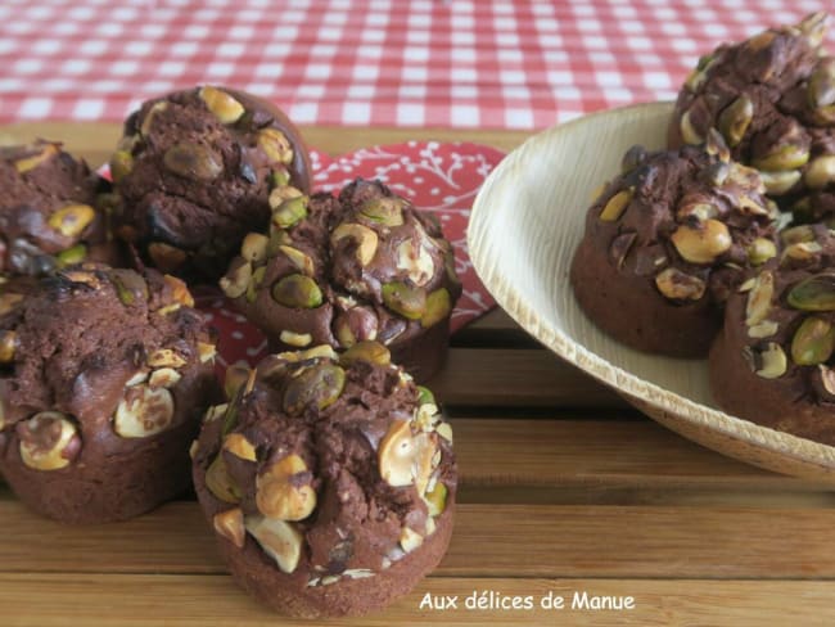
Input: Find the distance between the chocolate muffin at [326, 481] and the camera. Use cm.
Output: Somewhere near 30.3 centimetres.
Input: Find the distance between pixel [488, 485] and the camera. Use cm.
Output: Somewhere near 36.4 centimetres.
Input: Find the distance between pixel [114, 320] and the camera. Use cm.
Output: Somewhere near 33.5 centimetres.
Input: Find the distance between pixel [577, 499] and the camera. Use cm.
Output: Somewhere near 36.3 centimetres.
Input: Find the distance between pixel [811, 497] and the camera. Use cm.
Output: Somewhere near 36.1 centimetres.
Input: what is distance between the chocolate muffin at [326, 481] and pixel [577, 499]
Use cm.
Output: About 9.1 centimetres, straight-line.
